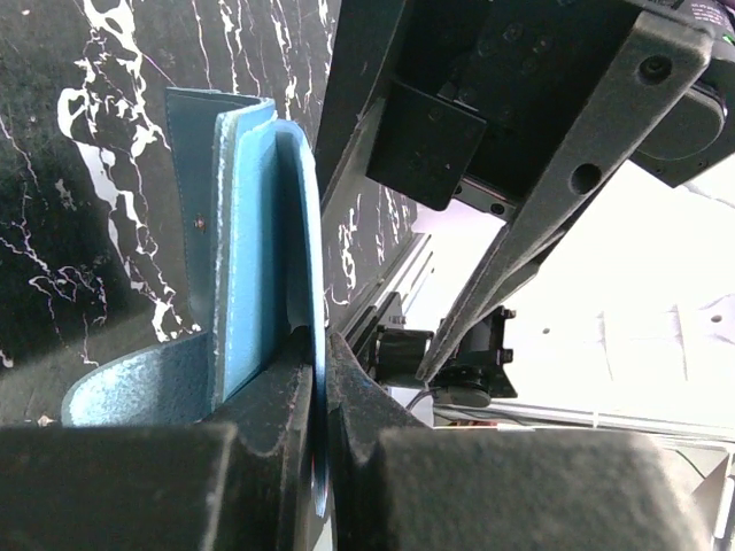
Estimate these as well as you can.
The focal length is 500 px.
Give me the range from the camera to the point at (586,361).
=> Roughly 44.4 cm.
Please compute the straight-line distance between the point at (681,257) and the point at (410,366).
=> Close to 41.6 cm.
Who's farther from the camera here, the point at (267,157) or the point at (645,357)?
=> The farther one is the point at (645,357).
